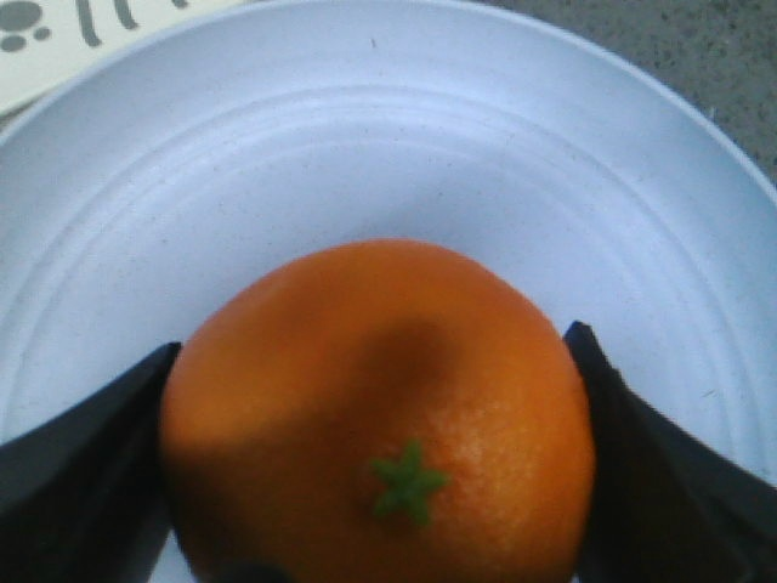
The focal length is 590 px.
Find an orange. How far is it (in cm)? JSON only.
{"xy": [381, 349], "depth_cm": 8.6}
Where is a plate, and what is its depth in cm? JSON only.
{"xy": [273, 132], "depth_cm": 17.1}
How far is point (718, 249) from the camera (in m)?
0.159
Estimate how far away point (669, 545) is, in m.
0.075
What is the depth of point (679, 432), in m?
0.082
